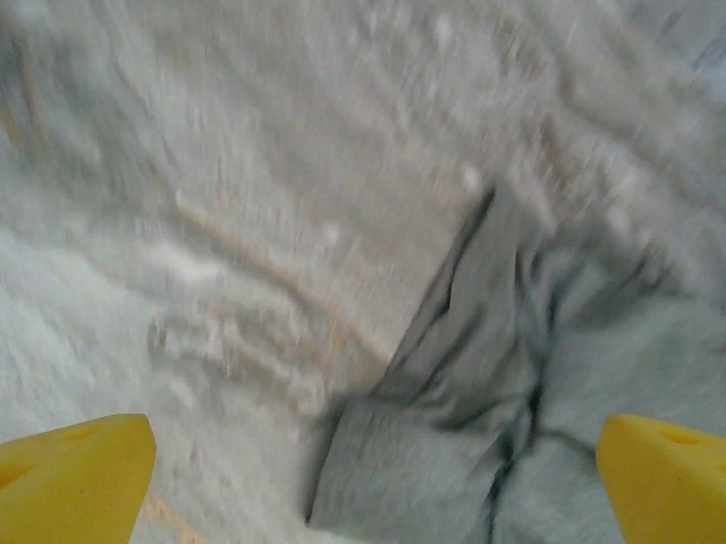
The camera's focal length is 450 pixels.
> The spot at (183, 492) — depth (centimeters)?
21.7 cm
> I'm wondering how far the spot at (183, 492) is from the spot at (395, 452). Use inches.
4.5 in
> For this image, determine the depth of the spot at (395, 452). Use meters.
0.254 m
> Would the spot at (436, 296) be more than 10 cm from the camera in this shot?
Yep
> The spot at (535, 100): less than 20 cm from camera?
Nope
